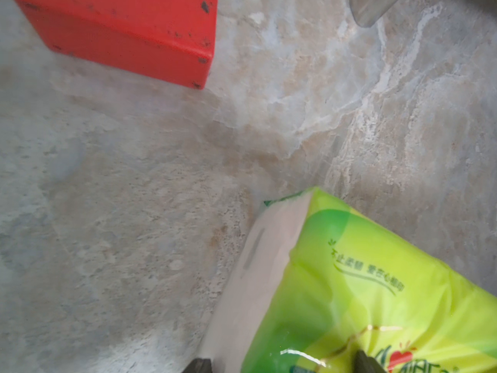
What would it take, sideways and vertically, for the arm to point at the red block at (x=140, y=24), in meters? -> 0.046 meters left and 0.102 meters up
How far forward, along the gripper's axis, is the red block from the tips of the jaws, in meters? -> 0.036 meters
